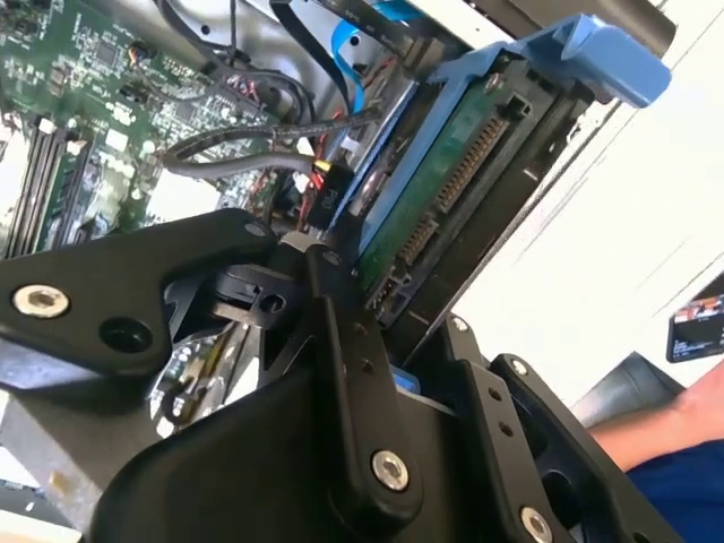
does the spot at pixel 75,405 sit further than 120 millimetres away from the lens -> No
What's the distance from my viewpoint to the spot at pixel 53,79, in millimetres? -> 312 millimetres.
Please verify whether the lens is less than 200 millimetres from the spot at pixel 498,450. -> Yes
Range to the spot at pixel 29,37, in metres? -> 0.302 metres, roughly.
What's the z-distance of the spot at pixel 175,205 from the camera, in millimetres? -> About 353 millimetres.
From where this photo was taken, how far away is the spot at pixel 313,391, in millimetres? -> Looks like 80 millimetres.
